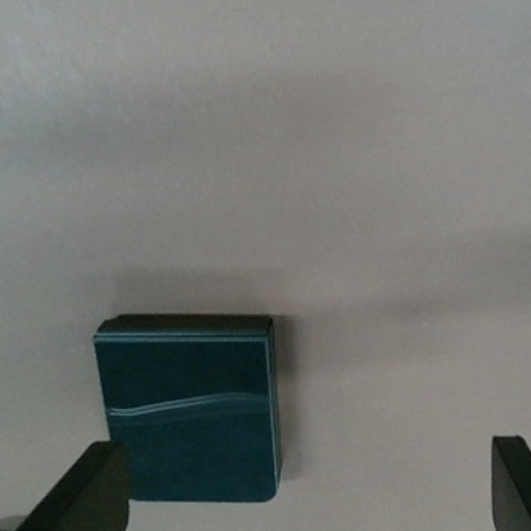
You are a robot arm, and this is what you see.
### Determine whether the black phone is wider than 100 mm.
Nope.

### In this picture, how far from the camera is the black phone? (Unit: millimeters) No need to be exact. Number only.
251

